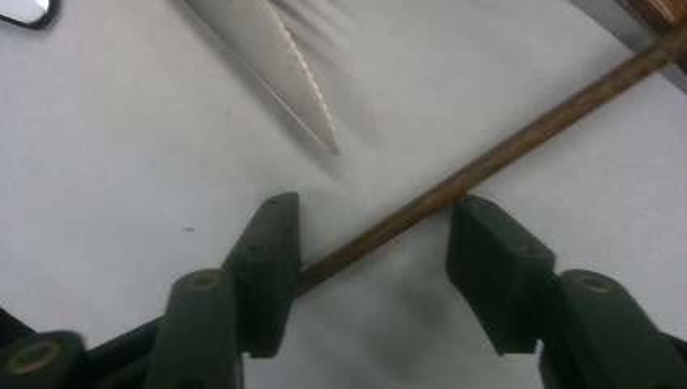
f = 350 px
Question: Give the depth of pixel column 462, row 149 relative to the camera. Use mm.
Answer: Roughly 107 millimeters.

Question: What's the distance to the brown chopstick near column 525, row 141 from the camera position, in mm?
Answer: Roughly 104 millimeters.

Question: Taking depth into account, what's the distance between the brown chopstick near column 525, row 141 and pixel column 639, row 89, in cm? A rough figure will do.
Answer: Roughly 4 centimeters.

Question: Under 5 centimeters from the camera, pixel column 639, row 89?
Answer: No.

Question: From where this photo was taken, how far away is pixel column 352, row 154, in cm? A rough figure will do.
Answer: Roughly 11 centimeters.

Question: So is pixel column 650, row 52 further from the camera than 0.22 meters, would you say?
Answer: No.

